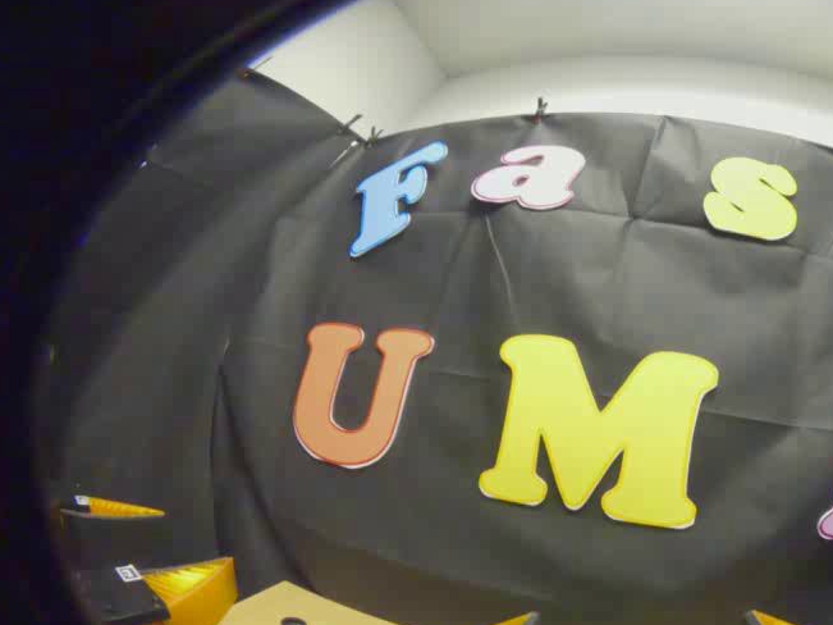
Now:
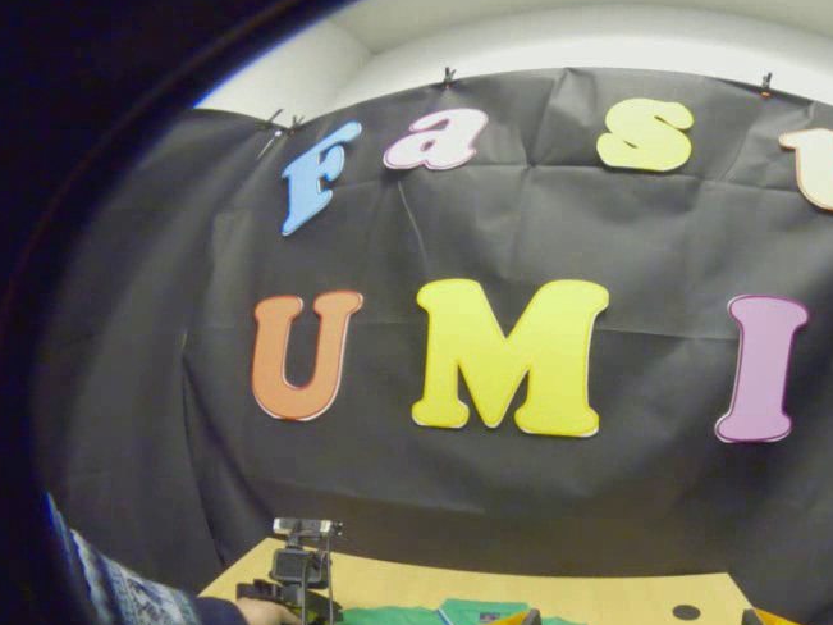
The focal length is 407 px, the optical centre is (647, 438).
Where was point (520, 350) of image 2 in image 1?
[615, 426]
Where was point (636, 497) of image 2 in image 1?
[725, 594]
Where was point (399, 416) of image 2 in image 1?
[464, 483]
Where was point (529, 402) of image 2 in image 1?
[619, 486]
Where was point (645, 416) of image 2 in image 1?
[747, 510]
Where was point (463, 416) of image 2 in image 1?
[541, 493]
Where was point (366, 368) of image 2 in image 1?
[430, 422]
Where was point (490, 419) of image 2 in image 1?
[572, 500]
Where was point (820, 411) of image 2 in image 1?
out of view
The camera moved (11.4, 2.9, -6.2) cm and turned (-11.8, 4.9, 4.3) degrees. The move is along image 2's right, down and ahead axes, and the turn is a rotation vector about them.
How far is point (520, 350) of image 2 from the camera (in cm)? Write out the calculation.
Same point in image 1: (615, 426)
Lens distortion: too large to triangulate
Depth ≈ 68.2 cm
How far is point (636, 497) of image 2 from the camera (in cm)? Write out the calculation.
Same point in image 1: (725, 594)
Lens distortion: too large to triangulate
Depth ≈ 77.3 cm
